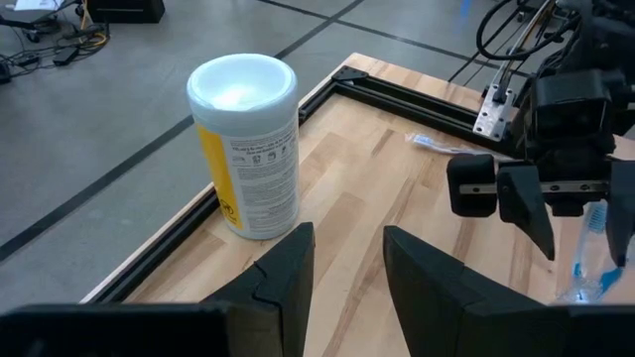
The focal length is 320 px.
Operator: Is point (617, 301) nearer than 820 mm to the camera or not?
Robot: Yep.
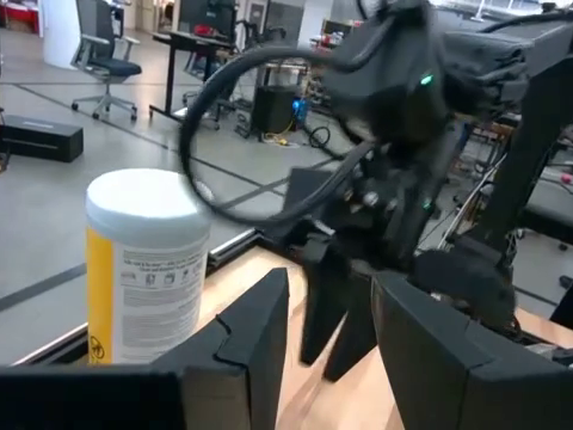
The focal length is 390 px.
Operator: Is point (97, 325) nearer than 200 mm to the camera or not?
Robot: Nope.
